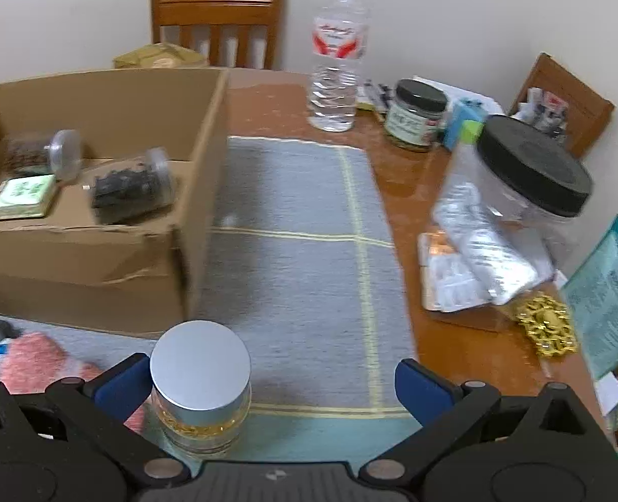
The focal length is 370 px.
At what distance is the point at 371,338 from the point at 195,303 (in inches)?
5.00

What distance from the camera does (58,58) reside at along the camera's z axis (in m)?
0.950

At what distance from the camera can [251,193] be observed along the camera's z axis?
14.06 inches

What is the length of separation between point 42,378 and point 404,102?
466 millimetres

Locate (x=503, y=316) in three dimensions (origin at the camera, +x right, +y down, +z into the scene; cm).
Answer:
(16.3, 5.2, 28.0)

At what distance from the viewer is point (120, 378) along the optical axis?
0.100 metres

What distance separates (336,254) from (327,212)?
0.054 meters

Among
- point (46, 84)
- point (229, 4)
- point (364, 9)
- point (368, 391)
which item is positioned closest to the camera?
point (368, 391)

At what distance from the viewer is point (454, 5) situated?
945 mm

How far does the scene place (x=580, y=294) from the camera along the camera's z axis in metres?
0.497

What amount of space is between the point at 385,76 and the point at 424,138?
80.0cm

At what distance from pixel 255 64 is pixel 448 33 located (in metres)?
0.637

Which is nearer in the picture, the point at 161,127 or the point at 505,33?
the point at 161,127

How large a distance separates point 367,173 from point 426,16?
92.2 cm

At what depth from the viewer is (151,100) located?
0.323m

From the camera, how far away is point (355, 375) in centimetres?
24.2

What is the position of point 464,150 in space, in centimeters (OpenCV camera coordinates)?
(12.3, -8.0, 27.2)

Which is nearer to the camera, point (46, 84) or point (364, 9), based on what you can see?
point (46, 84)

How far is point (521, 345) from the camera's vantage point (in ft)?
0.938

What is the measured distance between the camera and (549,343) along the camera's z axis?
0.908ft

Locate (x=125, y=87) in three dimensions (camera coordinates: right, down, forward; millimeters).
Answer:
(-173, -162, 309)

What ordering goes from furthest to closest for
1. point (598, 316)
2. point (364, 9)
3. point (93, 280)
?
point (598, 316), point (364, 9), point (93, 280)

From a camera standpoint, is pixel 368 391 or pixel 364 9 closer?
pixel 368 391
